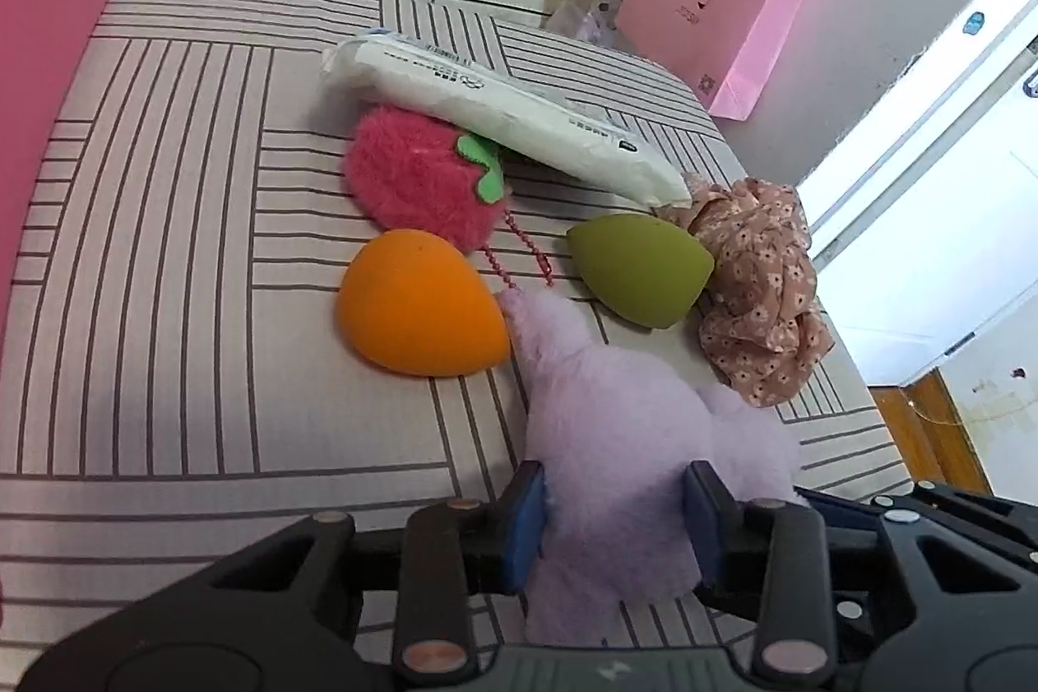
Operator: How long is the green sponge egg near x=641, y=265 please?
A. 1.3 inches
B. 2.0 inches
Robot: B
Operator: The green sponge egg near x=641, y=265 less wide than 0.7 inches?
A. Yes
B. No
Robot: B
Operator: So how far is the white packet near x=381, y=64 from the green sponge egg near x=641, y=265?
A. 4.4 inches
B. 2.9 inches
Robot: A
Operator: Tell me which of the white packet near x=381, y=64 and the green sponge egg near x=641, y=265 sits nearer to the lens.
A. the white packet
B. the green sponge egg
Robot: A
